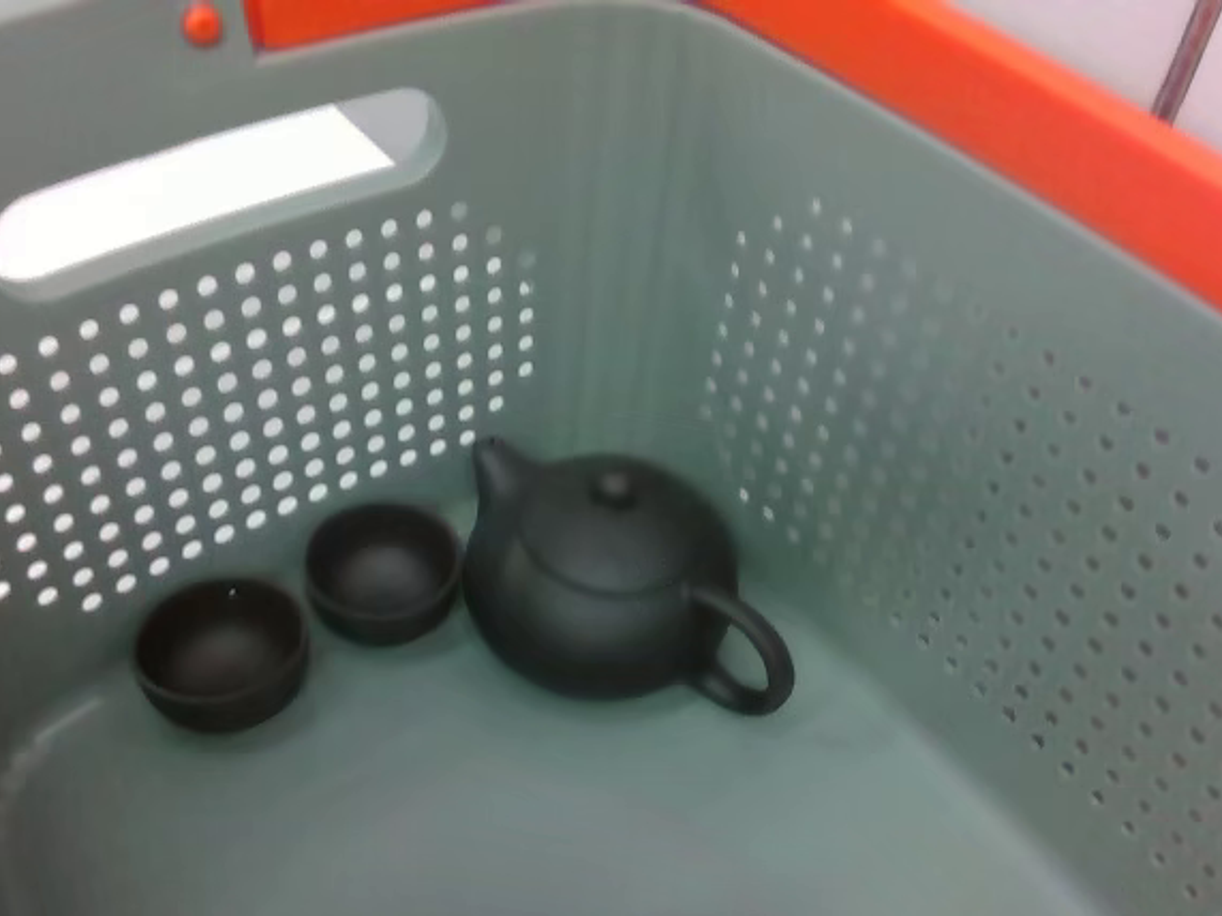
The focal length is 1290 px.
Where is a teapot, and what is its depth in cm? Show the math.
Pixel: (606, 581)
Opposite edges: (466, 562), (737, 586)
Apparent span = sqrt((737 - 466)^2 + (586 - 562)^2) = 272 px
Actual span ≈ 8.3 cm
Distance = focal length * actual span / apparent span = 1290 * 8.3 / 272 = 39.4 cm
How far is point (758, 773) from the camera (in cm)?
38.1
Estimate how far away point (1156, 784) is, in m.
0.33
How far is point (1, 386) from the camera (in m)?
0.31
